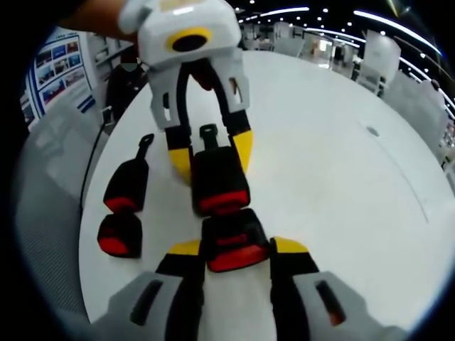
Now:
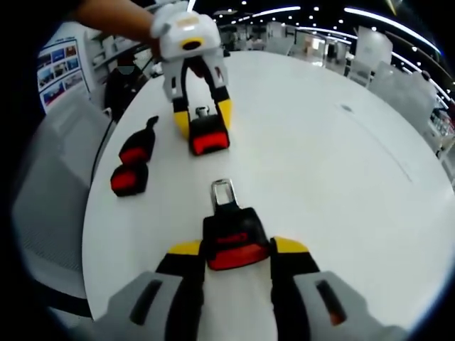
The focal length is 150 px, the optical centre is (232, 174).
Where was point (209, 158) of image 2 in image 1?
hidden
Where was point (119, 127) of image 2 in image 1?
[111, 140]
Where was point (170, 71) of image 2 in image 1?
[161, 84]
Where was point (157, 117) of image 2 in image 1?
[152, 136]
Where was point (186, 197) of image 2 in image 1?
hidden
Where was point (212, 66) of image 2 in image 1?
[226, 76]
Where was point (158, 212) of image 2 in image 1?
hidden
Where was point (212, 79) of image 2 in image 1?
[225, 98]
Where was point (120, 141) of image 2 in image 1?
[109, 164]
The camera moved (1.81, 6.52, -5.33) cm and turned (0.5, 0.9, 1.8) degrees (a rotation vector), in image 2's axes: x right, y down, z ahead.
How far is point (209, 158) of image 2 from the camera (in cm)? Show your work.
Match in image 1: hidden, so can't triangulate
Depth by eye ≈ 19.9 cm
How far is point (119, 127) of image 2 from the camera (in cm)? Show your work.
Match in image 1: (111, 140)
Lens distortion: too large to triangulate
Depth by eye ≈ 30.7 cm
